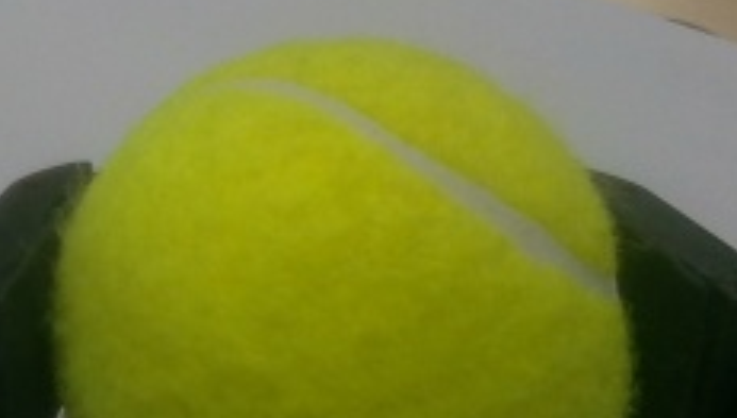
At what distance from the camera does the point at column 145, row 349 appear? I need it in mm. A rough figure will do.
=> Roughly 66 mm
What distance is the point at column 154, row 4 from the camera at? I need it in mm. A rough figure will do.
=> Roughly 280 mm
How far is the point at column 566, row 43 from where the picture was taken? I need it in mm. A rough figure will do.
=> Roughly 299 mm
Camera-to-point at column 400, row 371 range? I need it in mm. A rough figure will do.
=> Roughly 65 mm
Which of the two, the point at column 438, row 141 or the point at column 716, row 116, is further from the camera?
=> The point at column 716, row 116
